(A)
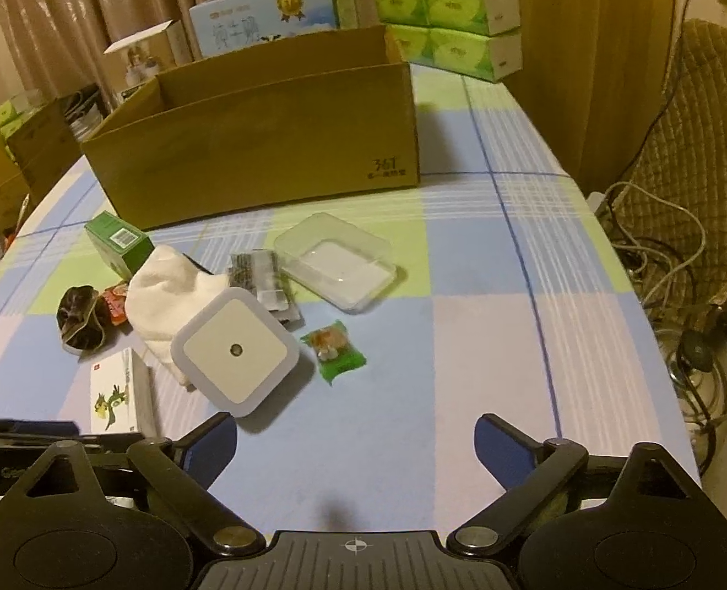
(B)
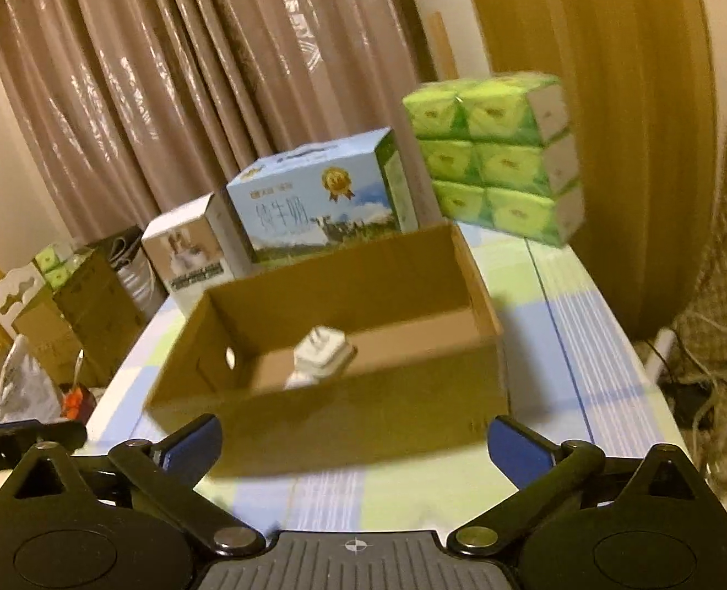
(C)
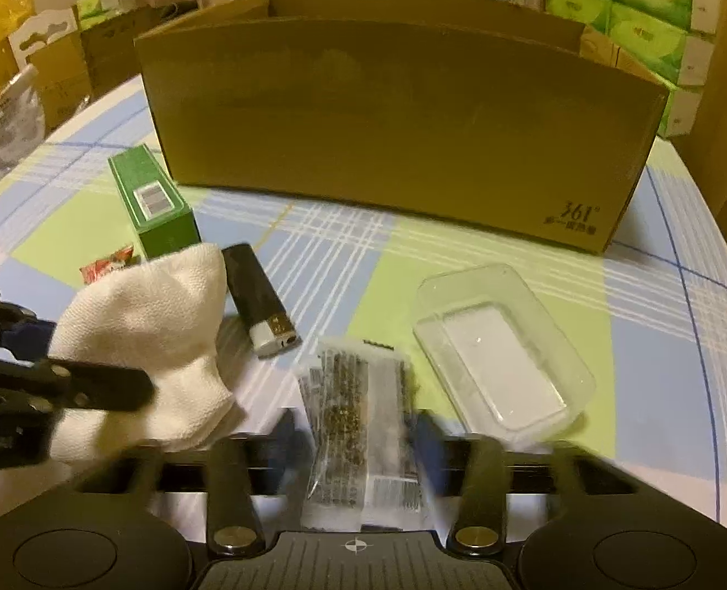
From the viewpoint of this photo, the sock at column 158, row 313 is 6.0 inches away.
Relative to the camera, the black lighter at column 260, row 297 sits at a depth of 8.3 inches.
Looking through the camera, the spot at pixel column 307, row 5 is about 13.8 inches away.
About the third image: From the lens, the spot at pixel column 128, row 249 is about 9.3 inches away.
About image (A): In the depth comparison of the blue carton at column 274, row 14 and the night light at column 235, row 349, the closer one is the night light.
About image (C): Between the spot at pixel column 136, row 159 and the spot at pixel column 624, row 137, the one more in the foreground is the spot at pixel column 624, row 137.
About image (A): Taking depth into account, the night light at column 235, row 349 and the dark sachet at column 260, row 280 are 3.0 inches apart.
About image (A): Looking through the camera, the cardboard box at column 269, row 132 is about 13.7 inches away.
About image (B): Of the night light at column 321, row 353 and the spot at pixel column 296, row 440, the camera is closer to the spot at pixel column 296, row 440.
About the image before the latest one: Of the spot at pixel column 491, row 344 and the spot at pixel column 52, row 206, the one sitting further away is the spot at pixel column 52, row 206.
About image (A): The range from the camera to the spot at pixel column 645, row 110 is 29.1 inches.
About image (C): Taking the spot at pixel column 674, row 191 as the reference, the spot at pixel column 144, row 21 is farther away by 27.7 inches.
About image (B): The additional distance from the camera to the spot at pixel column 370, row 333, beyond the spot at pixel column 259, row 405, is 8.7 inches.
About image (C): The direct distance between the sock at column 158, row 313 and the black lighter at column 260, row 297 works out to 2.6 inches.
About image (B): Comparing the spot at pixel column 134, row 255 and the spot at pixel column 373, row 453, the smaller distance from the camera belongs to the spot at pixel column 373, row 453.
